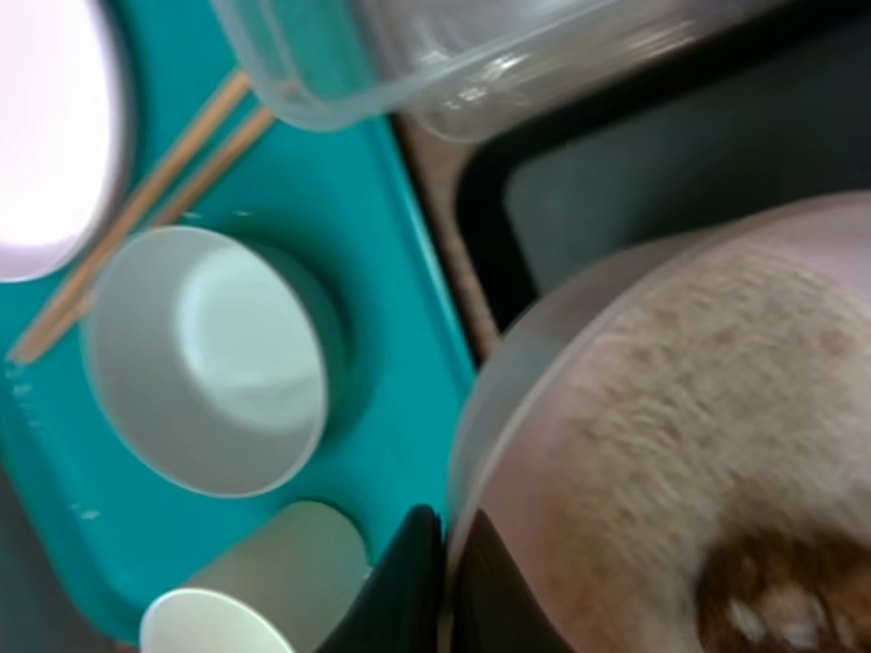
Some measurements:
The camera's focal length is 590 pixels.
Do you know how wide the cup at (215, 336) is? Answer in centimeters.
Close to 11.7 centimeters.

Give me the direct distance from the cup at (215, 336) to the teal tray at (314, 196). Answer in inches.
About 3.5 inches.

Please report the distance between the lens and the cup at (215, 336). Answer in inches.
Roughly 11.5 inches.

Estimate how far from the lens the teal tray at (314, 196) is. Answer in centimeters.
26.2 centimeters or so.

